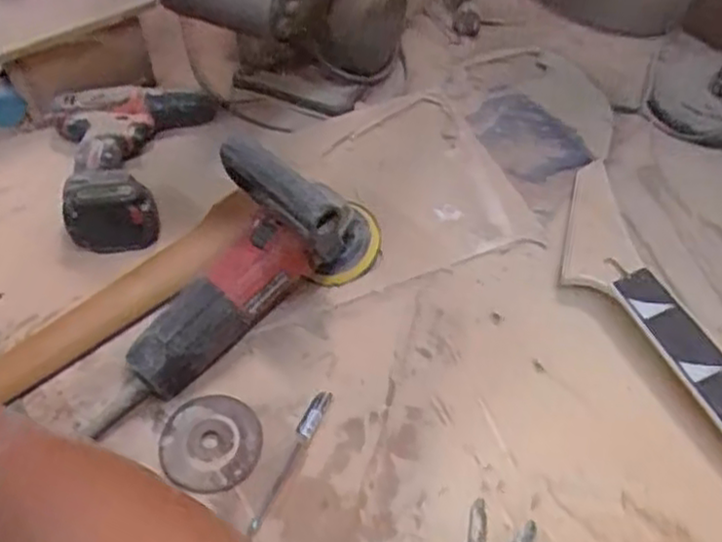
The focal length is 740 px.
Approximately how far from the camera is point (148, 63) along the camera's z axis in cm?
87.3

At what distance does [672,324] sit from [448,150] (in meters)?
0.32

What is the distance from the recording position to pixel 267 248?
65.8 centimetres

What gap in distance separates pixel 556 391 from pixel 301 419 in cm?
23.1

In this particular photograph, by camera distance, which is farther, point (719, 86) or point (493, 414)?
point (719, 86)

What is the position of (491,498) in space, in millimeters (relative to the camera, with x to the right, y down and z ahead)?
(110, 192, 627)

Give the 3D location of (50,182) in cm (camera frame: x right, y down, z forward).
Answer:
(-34.1, -9.7, 80.0)

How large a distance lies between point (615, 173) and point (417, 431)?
15.72 inches

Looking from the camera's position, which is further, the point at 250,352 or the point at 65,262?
the point at 65,262

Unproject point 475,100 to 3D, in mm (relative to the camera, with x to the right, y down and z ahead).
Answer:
(138, -207, 905)

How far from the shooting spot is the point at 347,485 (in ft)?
2.05

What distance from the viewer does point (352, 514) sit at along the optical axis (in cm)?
61.4

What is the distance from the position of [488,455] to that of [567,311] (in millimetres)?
164

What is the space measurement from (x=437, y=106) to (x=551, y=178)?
162 millimetres

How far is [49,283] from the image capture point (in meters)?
0.74

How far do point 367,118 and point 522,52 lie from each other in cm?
20.8

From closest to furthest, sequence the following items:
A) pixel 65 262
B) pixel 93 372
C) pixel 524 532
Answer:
pixel 524 532, pixel 93 372, pixel 65 262

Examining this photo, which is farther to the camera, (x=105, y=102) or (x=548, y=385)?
(x=105, y=102)

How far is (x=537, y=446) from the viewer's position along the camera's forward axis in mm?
646

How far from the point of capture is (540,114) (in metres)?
0.85

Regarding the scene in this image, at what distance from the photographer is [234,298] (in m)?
0.66

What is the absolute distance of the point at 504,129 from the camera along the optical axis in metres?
0.85

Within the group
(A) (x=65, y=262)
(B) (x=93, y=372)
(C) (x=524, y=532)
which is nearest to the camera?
(C) (x=524, y=532)
